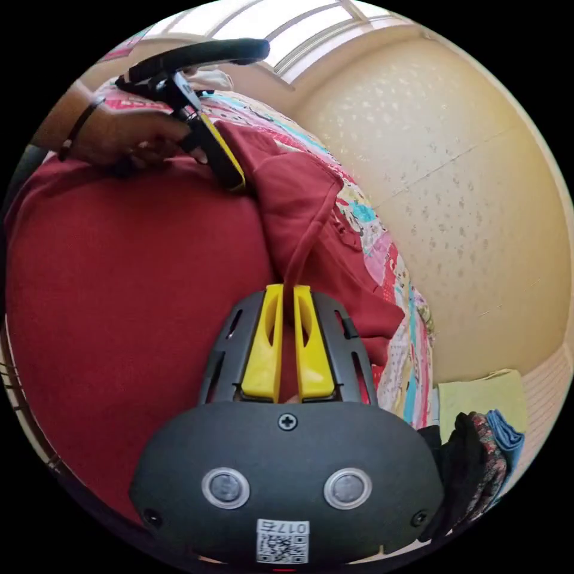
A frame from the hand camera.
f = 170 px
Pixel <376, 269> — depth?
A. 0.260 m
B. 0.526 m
B.
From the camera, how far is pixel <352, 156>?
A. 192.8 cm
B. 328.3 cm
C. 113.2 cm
C.
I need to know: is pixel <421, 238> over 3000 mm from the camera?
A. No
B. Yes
A.
